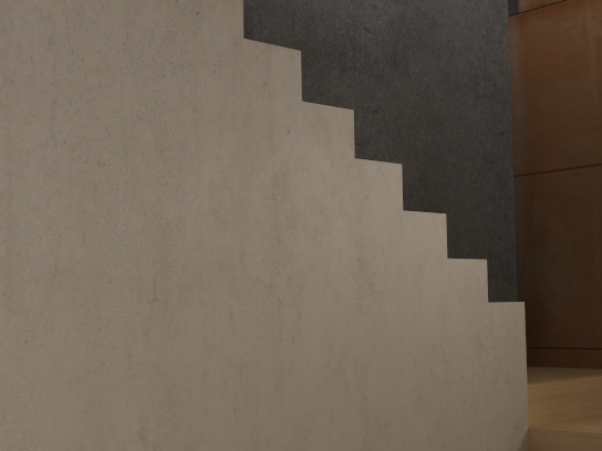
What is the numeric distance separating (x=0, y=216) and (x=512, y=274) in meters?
3.39

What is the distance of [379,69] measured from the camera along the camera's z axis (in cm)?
488

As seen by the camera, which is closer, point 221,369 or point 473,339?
point 221,369

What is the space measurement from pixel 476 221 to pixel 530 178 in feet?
1.45

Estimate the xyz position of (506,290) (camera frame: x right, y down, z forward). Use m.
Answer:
(1.14, 0.36, 5.40)

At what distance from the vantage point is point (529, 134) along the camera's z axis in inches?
214

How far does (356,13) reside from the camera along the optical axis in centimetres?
480

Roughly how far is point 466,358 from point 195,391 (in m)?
1.31

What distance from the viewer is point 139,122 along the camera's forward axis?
3.04 m

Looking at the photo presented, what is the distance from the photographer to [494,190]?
5395 millimetres

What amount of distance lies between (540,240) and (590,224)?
332mm

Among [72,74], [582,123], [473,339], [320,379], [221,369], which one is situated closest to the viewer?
[72,74]

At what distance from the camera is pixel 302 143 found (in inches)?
136

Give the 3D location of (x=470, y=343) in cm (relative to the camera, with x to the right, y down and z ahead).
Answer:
(69, 48, 396)

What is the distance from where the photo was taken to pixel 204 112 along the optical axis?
3.19 m

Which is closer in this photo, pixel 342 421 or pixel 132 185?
pixel 132 185

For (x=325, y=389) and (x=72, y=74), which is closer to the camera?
(x=72, y=74)

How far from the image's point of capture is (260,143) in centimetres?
333

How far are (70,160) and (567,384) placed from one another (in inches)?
101

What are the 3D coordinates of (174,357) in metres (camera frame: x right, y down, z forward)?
(-0.39, 0.41, 3.05)

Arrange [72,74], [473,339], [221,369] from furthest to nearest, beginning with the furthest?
[473,339]
[221,369]
[72,74]

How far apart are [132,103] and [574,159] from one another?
2.95 meters

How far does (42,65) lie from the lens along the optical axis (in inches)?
112
